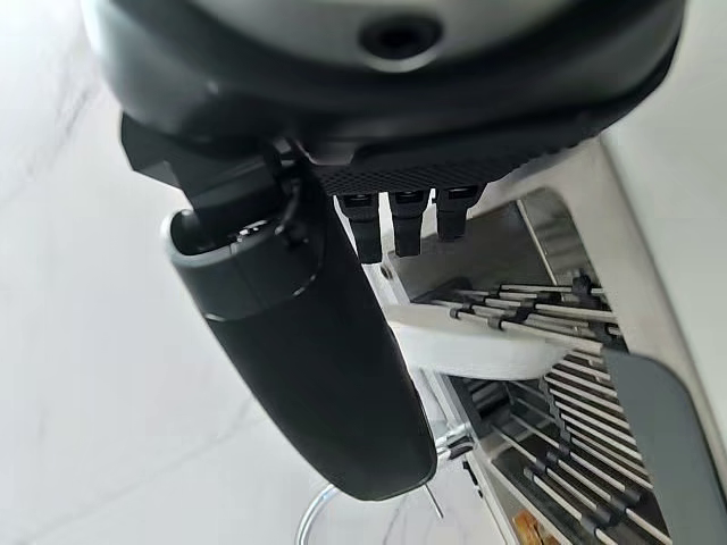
- camera-to-spot at (357,495) distance (m): 0.09
- less depth (the spot at (360,183) vs the spot at (35,360)): spot at (360,183)
- the spot at (636,390) distance from lens (m): 0.12
- distance camera to the spot at (414,235) (m): 0.17
- depth to the spot at (606,179) (m): 0.10
- viewer distance to the spot at (483,442) (m): 0.44
